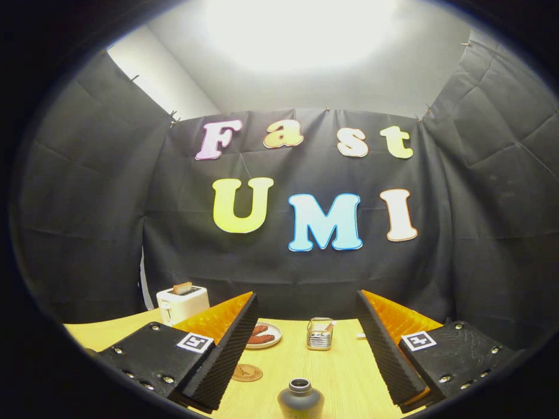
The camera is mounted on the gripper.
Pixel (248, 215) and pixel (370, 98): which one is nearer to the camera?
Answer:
pixel (248, 215)
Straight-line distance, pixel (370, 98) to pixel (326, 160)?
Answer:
67.4 inches
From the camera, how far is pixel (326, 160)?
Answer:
36.3 inches
